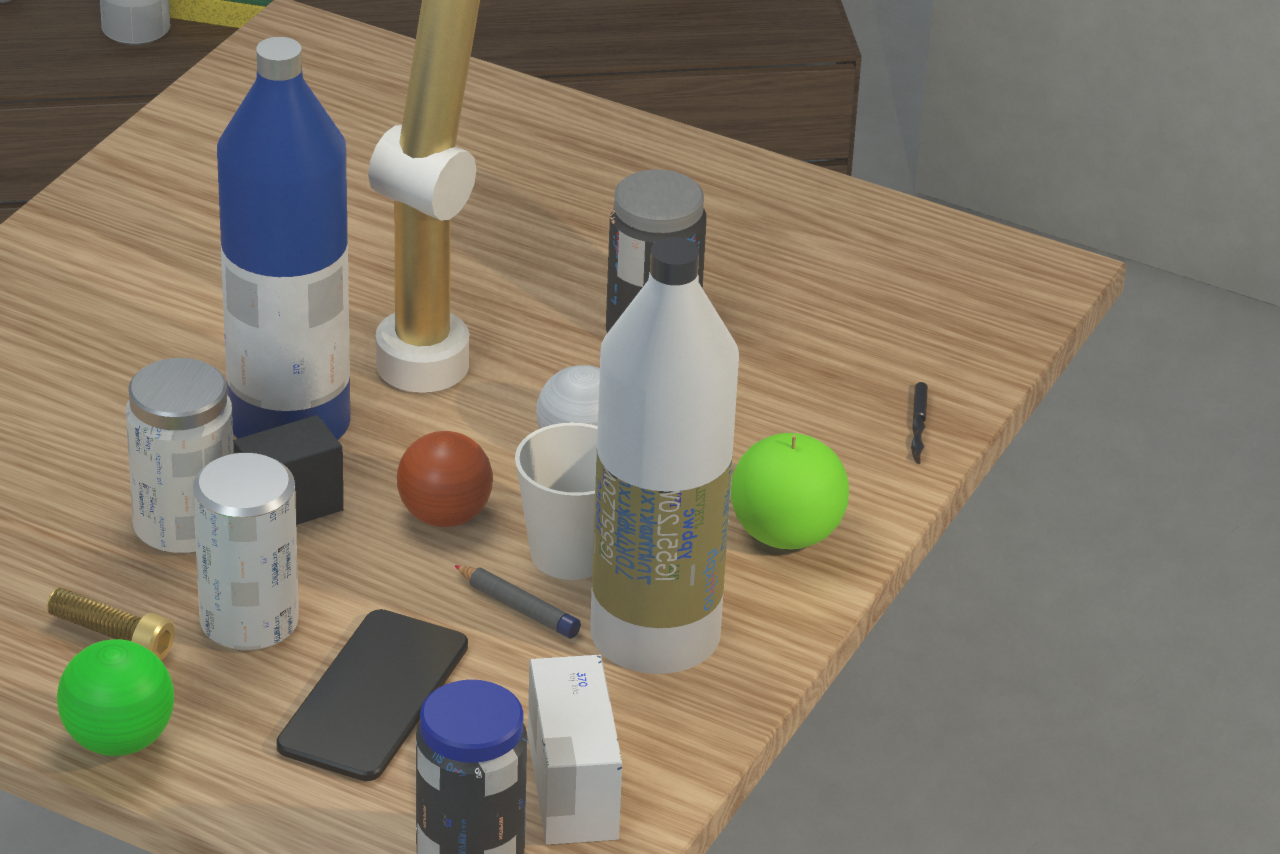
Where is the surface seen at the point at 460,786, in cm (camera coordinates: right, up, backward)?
(-10.8, -21.6, -216.9)

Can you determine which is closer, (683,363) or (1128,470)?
(683,363)

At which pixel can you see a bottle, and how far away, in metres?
[663, 471], 2.287 metres

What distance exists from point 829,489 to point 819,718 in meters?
1.22

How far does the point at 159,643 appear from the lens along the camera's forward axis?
7.825 feet

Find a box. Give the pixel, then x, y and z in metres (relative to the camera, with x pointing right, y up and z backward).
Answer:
(574, 749), at (-0.041, -0.200, -2.232)

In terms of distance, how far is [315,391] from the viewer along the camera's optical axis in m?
2.54

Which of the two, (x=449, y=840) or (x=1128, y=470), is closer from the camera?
(x=449, y=840)

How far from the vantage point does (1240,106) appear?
13.535 feet

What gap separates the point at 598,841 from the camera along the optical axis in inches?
89.11

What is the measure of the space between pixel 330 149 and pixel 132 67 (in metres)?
1.12

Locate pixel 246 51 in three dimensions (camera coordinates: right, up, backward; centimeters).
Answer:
(-32.7, 31.2, -299.1)

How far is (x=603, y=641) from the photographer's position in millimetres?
2397

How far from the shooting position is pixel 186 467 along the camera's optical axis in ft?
7.94

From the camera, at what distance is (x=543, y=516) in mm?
2428

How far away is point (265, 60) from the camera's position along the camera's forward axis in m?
2.40

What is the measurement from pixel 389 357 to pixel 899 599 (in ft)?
4.25

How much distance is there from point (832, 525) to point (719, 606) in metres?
0.12
